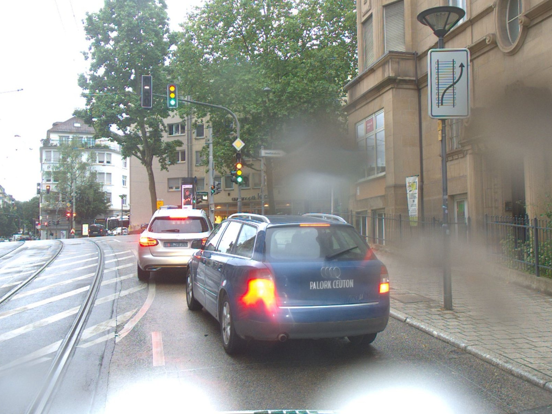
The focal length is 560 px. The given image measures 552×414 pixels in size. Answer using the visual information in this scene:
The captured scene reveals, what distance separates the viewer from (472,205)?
14450mm

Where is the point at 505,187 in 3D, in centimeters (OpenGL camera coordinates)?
(590, 47, -1436)

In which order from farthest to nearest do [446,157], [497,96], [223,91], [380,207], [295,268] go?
[223,91]
[380,207]
[446,157]
[497,96]
[295,268]

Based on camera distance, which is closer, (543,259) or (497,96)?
(543,259)

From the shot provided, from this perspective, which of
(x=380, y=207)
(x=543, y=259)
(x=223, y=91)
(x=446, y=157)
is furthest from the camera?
(x=223, y=91)

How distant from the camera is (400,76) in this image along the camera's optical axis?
18.0m

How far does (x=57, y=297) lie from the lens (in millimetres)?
9807

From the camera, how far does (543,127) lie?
481 inches

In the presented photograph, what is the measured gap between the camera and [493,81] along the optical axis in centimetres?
1462

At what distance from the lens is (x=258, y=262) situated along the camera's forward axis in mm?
5611

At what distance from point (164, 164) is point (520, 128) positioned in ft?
142

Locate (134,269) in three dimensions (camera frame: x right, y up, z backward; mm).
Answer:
(-3499, -1490, -13762)

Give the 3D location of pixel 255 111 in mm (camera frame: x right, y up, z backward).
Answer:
(-1619, 6961, -42676)

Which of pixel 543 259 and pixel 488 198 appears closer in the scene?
pixel 543 259

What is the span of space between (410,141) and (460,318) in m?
11.3

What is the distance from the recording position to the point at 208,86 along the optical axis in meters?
48.0

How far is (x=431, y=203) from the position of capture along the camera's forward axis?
697 inches

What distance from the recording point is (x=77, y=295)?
32.3ft

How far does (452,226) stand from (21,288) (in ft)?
38.5

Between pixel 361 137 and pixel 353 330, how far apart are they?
16.0m

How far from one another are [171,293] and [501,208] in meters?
8.69

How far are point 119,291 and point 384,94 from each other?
39.1 ft

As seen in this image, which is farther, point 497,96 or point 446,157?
point 446,157
